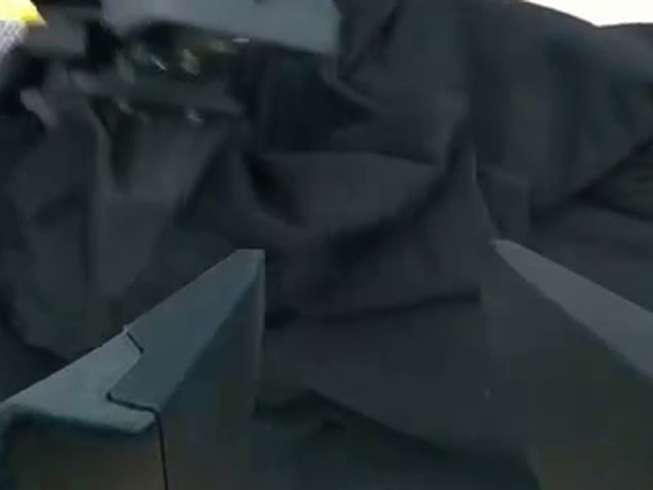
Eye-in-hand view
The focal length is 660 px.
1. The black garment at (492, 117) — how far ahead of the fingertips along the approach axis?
16cm
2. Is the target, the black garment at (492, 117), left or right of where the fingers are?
right
